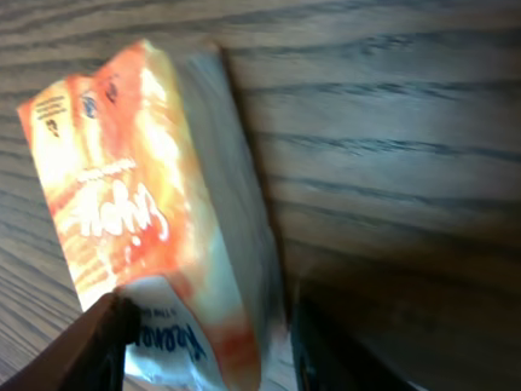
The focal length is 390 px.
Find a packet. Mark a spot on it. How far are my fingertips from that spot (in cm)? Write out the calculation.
Where the fingertips would meet: pixel (218, 315), depth ≈ 9.5 cm
Packet: pixel (134, 134), depth ≈ 7.7 cm
Forward = object depth − fingertip depth = 7.7 − 9.5 = -1.8 cm
Right of the fingertips ≈ -1.6 cm
Down from the fingertips ≈ -4.2 cm
Total distance = √(forward² + right² + down²) = √((-1.8)² + (-1.6)² + (-4.2)²) = 4.8 cm
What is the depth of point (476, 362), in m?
0.08
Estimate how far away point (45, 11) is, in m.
0.12
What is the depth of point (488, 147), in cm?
6.9
